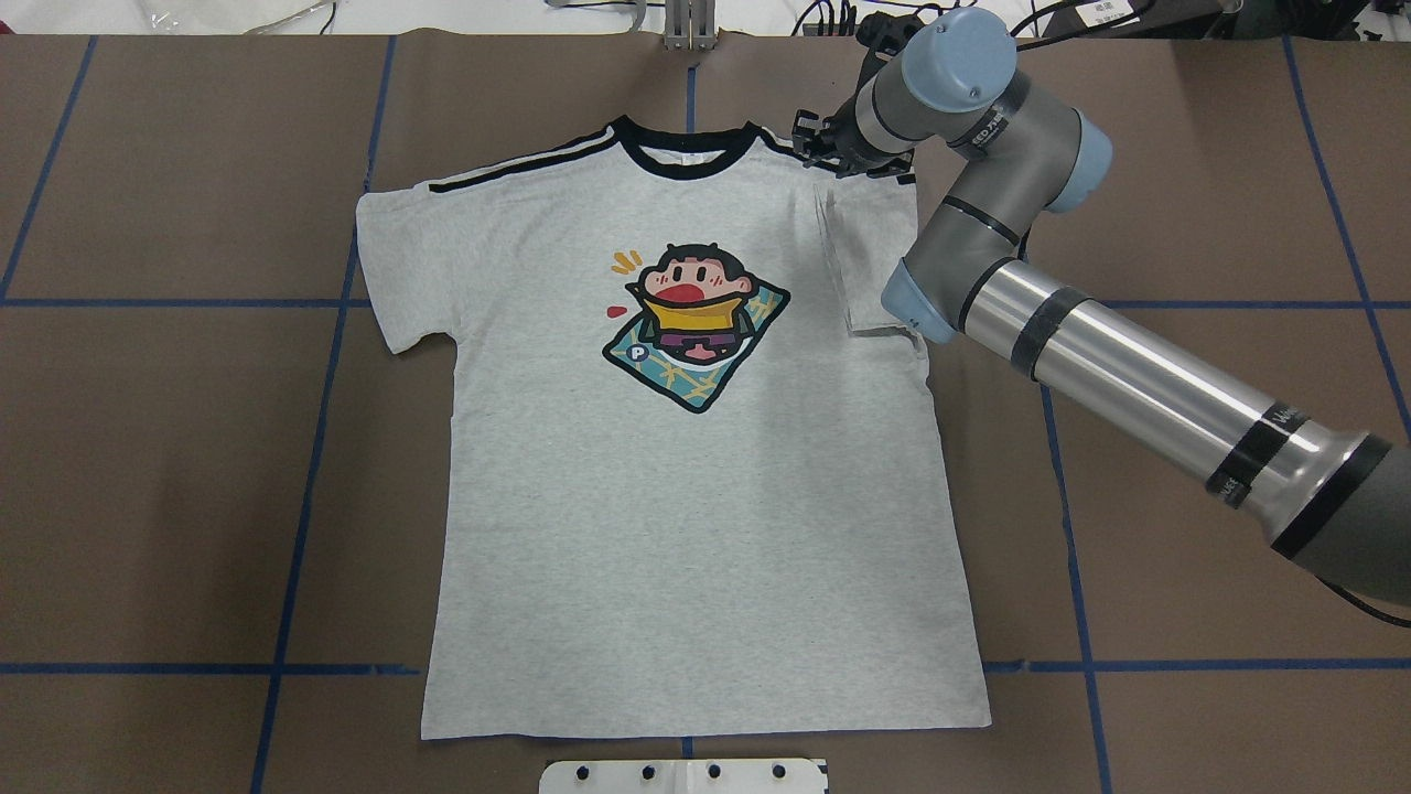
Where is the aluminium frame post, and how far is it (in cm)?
(689, 24), 99.1 cm
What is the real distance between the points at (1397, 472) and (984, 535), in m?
0.377
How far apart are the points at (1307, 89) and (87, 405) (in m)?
1.547
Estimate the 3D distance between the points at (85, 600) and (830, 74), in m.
1.036
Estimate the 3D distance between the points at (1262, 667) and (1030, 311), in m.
0.475
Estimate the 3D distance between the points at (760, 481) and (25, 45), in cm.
113.1
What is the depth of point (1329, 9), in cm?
113.3
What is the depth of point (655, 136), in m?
0.980
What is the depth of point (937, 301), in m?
0.659
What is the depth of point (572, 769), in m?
0.711
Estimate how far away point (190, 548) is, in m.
0.792
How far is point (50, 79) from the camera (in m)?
1.003
